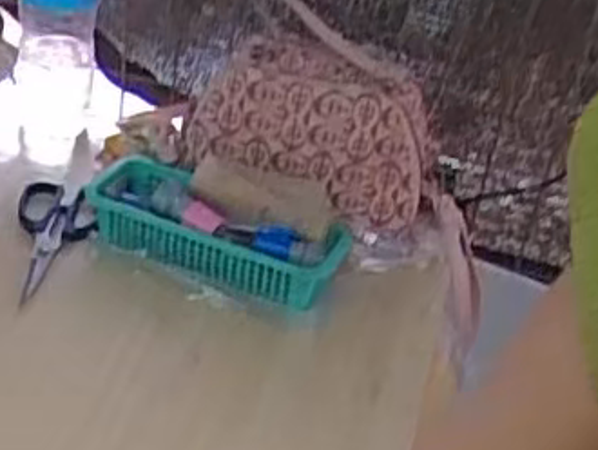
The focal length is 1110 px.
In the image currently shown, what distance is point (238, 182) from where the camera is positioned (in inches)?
39.38

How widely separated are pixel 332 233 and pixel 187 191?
0.136 meters

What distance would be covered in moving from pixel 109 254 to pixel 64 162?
0.224 meters

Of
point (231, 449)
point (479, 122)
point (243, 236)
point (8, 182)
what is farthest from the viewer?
point (479, 122)

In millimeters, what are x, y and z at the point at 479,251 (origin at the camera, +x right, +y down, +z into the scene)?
(196, 29, 1225)

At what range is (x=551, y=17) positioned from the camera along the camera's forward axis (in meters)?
1.151

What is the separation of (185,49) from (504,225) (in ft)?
1.314

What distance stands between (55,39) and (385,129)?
407mm

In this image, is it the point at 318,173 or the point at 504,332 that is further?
the point at 504,332

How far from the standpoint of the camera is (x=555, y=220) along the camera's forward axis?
1.241m

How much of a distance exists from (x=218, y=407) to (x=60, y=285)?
0.192 m

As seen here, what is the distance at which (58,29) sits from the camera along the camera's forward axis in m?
1.197

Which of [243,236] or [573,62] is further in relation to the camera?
[573,62]

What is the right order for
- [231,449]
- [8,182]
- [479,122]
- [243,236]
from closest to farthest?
[231,449] → [243,236] → [8,182] → [479,122]

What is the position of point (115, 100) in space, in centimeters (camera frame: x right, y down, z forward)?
(-20.8, -14.0, 124.1)

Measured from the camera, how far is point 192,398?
0.841 metres

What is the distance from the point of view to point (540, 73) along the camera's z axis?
46.32 inches

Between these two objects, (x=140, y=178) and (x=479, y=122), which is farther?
(x=479, y=122)

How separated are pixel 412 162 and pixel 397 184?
0.025 m

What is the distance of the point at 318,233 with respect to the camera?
39.02 inches

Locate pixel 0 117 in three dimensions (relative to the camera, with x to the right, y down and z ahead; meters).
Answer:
(-0.308, -0.112, 1.128)

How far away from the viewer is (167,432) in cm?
80.2

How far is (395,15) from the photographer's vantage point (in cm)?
117.8
